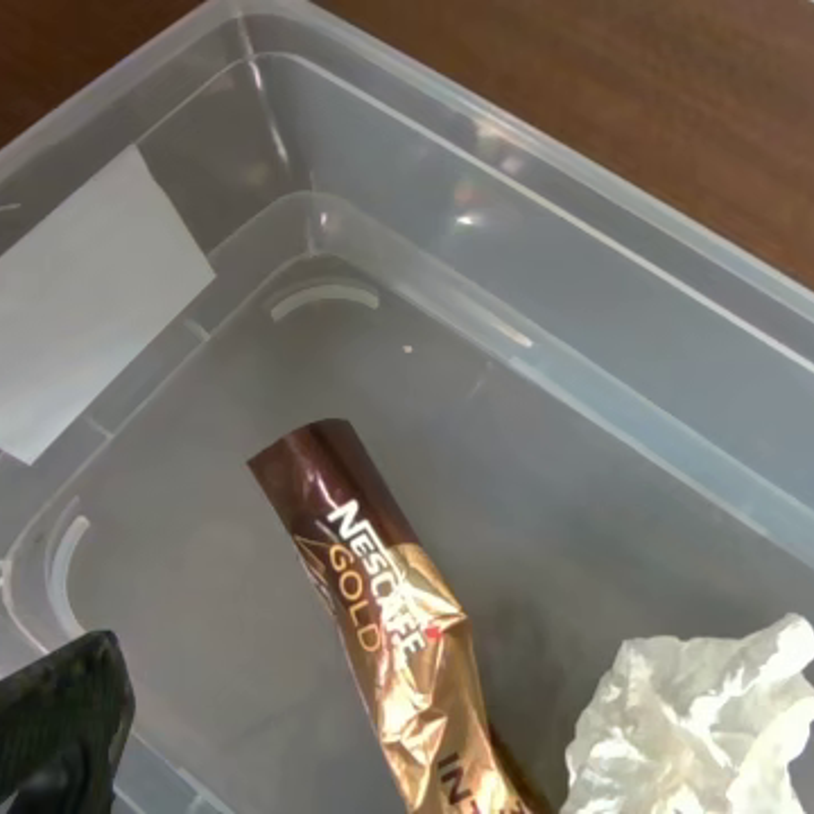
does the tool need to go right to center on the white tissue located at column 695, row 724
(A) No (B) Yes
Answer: (B) Yes
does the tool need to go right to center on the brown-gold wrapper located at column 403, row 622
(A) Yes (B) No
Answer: (B) No
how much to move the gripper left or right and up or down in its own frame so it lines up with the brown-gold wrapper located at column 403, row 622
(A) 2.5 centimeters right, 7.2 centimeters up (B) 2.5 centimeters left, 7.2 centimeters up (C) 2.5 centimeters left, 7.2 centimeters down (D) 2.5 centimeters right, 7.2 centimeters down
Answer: (C) 2.5 centimeters left, 7.2 centimeters down
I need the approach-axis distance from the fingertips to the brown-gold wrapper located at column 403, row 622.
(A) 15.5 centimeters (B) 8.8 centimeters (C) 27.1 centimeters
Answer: (B) 8.8 centimeters
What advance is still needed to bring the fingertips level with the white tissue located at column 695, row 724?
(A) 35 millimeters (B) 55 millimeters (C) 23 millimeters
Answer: (B) 55 millimeters
